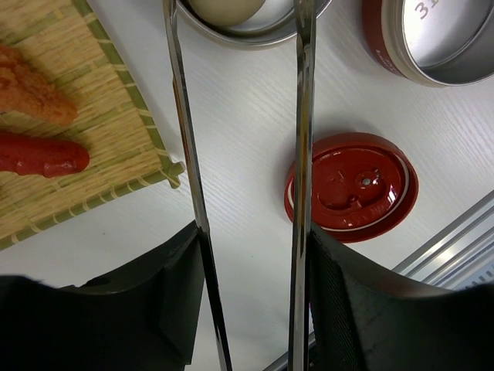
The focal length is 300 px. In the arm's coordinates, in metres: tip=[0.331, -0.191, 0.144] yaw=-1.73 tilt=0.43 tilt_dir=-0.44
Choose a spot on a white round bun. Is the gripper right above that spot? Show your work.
White round bun: at (221, 13)
Going straight down, the gripper lands at: (235, 142)
Offset right in the image ≈ -0.008 m
Offset up in the image ≈ 0.097 m
Image right, in the arm's axes = (cos(yaw), sin(yaw)) = (cos(-1.73), sin(-1.73)) = (-0.159, -0.987)
Image up, in the arm's axes = (-sin(yaw), cos(yaw)) = (0.987, -0.159)
Move = offset right * image right + offset up * image up = -0.008 * (-0.159, -0.987) + 0.097 * (0.987, -0.159) = (0.097, -0.008) m
Target = tip + move = (0.331, -0.191) + (0.097, -0.008) = (0.428, -0.199) m
Distance to move = sqrt(0.097^2 + (-0.008)^2) = 0.097 m
Lined up (within 0.02 m)? 0.097 >= 0.02, so no
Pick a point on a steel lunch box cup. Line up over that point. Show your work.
Steel lunch box cup: at (436, 42)
Going straight down, the gripper lands at: (235, 142)
Offset right in the image ≈ 0.163 m
Offset up in the image ≈ 0.078 m
Image right, in the arm's axes = (cos(yaw), sin(yaw)) = (cos(-1.73), sin(-1.73)) = (-0.159, -0.987)
Image up, in the arm's axes = (-sin(yaw), cos(yaw)) = (0.987, -0.159)
Move = offset right * image right + offset up * image up = 0.163 * (-0.159, -0.987) + 0.078 * (0.987, -0.159) = (0.051, -0.173) m
Target = tip + move = (0.331, -0.191) + (0.051, -0.173) = (0.382, -0.364) m
Distance to move = sqrt(0.051^2 + (-0.173)^2) = 0.180 m
Lined up already (within 0.02 m)? 0.180 >= 0.02, so no
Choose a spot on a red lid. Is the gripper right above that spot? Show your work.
Red lid: at (364, 178)
Going straight down, the gripper lands at: (235, 142)
Offset right in the image ≈ 0.114 m
Offset up in the image ≈ -0.033 m
Image right, in the arm's axes = (cos(yaw), sin(yaw)) = (cos(-1.73), sin(-1.73)) = (-0.159, -0.987)
Image up, in the arm's axes = (-sin(yaw), cos(yaw)) = (0.987, -0.159)
Move = offset right * image right + offset up * image up = 0.114 * (-0.159, -0.987) + (-0.033) * (0.987, -0.159) = (-0.051, -0.107) m
Target = tip + move = (0.331, -0.191) + (-0.051, -0.107) = (0.280, -0.298) m
Distance to move = sqrt((-0.051)^2 + (-0.107)^2) = 0.119 m
Lined up (within 0.02 m)? 0.119 >= 0.02, so no
